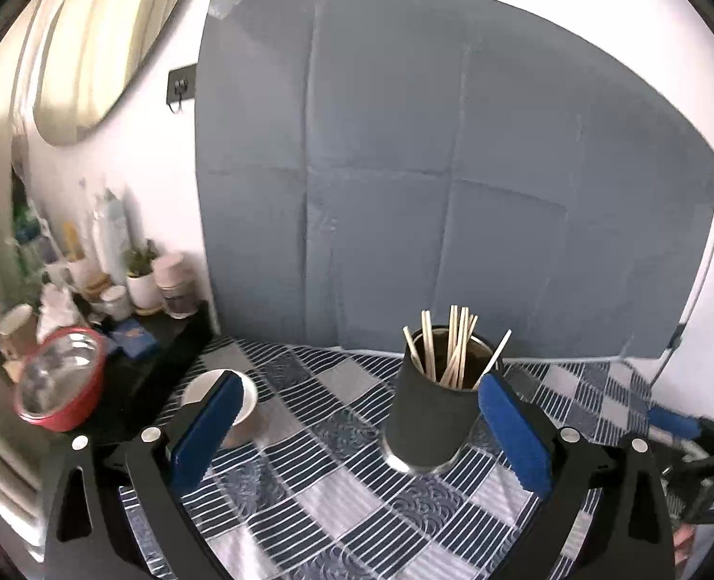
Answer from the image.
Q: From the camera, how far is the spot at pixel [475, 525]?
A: roughly 0.244 meters
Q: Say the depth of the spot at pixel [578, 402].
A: roughly 0.411 meters
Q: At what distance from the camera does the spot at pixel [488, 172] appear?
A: roughly 0.359 meters
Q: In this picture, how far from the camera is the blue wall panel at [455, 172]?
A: roughly 0.365 meters
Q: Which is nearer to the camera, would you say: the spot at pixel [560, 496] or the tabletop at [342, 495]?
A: the spot at pixel [560, 496]
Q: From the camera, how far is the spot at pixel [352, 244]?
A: roughly 0.430 meters
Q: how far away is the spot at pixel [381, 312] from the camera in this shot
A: roughly 0.482 meters
